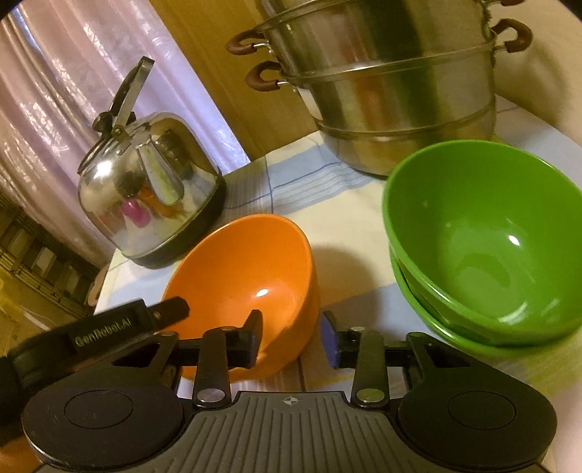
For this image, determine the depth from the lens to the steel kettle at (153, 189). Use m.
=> 0.306
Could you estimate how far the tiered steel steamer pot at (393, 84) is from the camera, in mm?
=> 201
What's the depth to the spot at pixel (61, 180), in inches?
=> 47.4
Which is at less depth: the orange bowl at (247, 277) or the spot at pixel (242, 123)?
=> orange bowl at (247, 277)
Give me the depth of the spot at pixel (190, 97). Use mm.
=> 1114
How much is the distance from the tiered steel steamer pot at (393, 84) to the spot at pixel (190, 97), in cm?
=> 123.5
